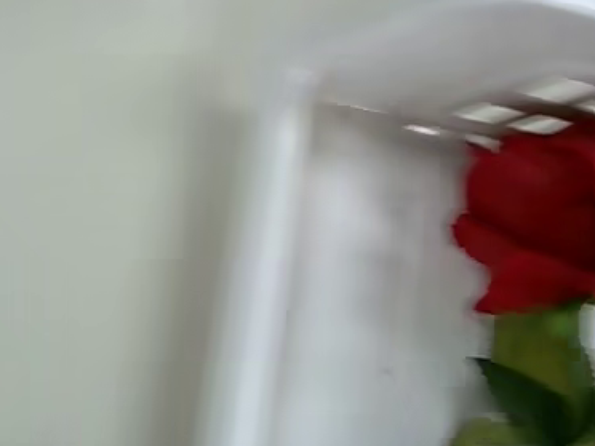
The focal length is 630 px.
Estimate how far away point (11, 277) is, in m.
0.236
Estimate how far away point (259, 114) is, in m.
0.261
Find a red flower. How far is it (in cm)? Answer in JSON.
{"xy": [539, 223], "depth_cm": 23.0}
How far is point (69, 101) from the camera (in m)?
0.243
